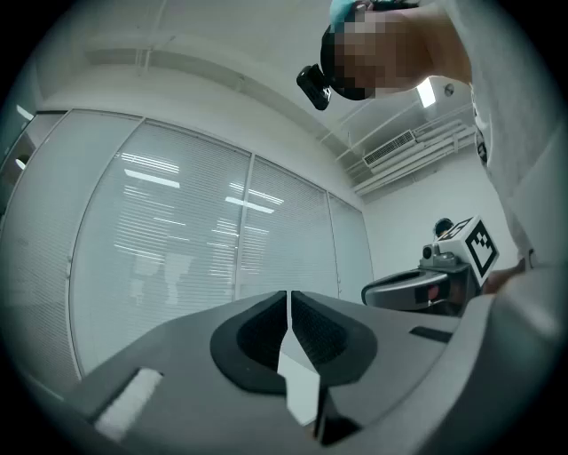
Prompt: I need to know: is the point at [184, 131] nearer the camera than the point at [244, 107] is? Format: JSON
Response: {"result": true}

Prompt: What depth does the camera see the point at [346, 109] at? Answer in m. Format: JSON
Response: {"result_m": 1.44}

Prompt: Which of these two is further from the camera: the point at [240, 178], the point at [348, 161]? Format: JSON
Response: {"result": "point at [348, 161]"}

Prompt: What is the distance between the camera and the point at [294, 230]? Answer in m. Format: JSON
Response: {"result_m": 1.21}

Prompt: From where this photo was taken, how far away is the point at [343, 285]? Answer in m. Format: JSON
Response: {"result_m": 1.37}

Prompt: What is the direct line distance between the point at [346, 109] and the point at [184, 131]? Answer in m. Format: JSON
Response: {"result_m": 2.04}

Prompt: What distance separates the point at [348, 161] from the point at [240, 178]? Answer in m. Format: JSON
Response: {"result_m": 2.31}

